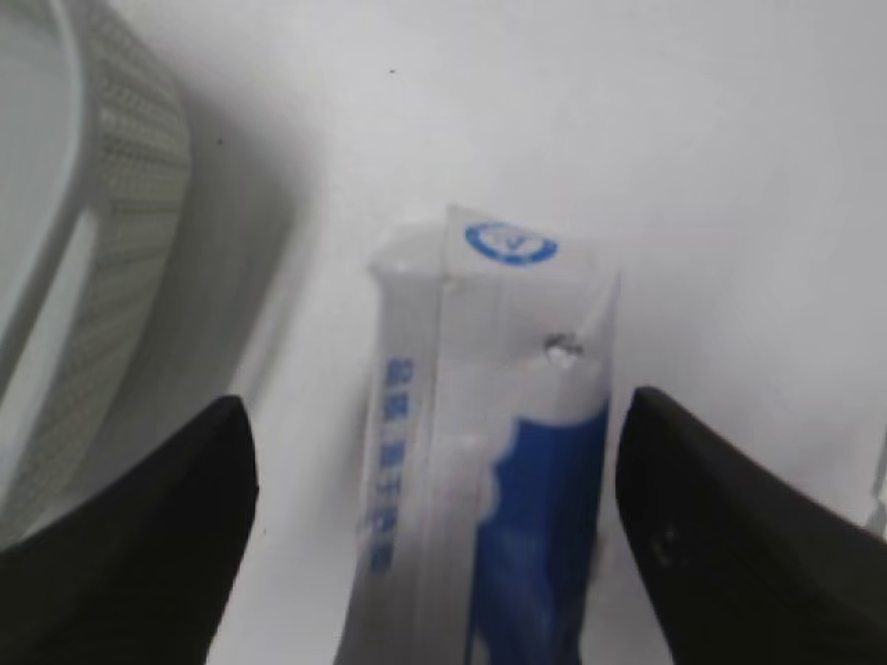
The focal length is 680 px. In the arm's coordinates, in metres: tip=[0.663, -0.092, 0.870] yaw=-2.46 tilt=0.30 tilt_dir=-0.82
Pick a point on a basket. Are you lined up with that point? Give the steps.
Basket: at (96, 248)
Where the gripper would land: (440, 361)
Error right in the image ≈ -0.063 m
Error up in the image ≈ 0.035 m
Image right, in the arm's axes = (cos(yaw), sin(yaw)) = (cos(-2.46), sin(-2.46)) = (-0.777, -0.630)
Image up, in the arm's axes = (-sin(yaw), cos(yaw)) = (0.630, -0.777)
Move = error right * image right + error up * image up = -0.063 * (-0.777, -0.630) + 0.035 * (0.630, -0.777) = (0.071, 0.012) m
Goal = tip + move = (0.663, -0.092) + (0.071, 0.012) = (0.734, -0.080) m
Length of the move = sqrt(0.071^2 + 0.012^2) = 0.072 m
Lined up (within 0.02 m)? 0.072 >= 0.02, so no
